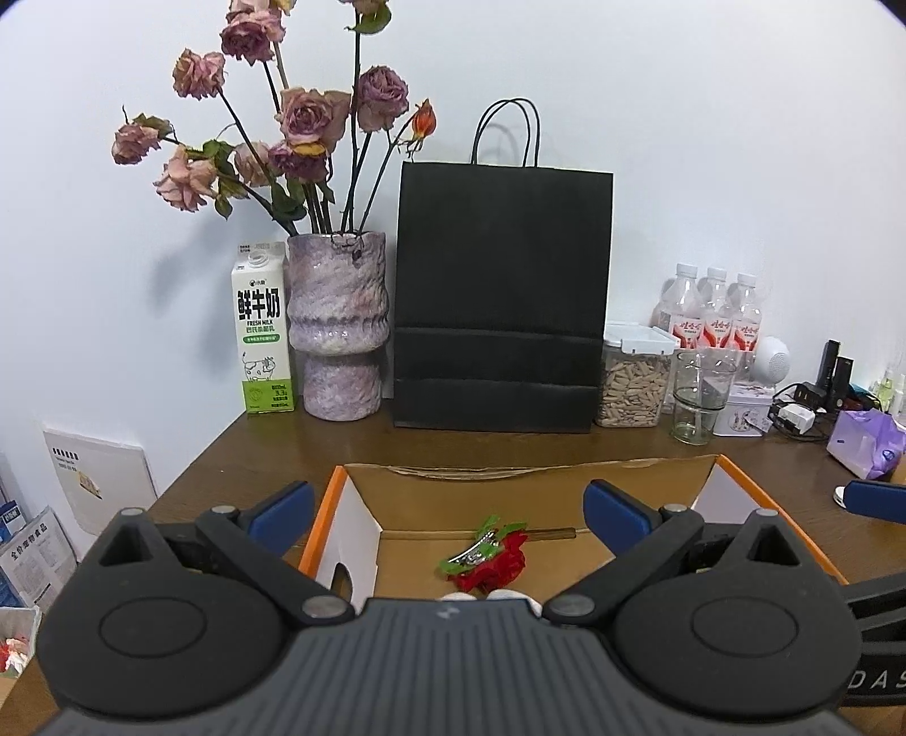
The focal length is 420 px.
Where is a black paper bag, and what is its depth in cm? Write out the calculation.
Pixel: (501, 295)
Opposite edges: (395, 291), (606, 301)
Size in pixels = sqrt((606 - 395)^2 + (301 - 291)^2) = 211 px
True size: about 25.0 cm
Depth = focal length * true size / size in pixels = 420 * 25.0 / 211 = 49.8 cm
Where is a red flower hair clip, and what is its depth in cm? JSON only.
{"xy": [493, 561], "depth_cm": 26.0}
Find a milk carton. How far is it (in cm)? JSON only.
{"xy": [262, 337], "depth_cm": 52.1}
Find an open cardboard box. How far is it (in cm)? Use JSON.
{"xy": [510, 482], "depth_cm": 31.7}
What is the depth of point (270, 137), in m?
0.518
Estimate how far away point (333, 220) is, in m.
0.479
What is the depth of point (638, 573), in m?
0.067
